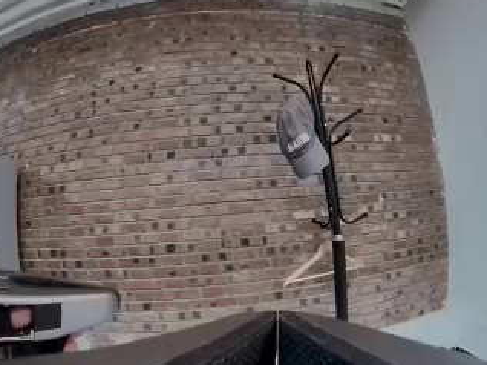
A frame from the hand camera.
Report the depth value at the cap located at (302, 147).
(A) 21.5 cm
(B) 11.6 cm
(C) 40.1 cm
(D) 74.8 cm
(D)
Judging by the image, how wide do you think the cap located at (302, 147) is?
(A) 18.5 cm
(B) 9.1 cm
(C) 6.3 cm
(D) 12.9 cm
(D)
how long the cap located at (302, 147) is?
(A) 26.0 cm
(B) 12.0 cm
(A)
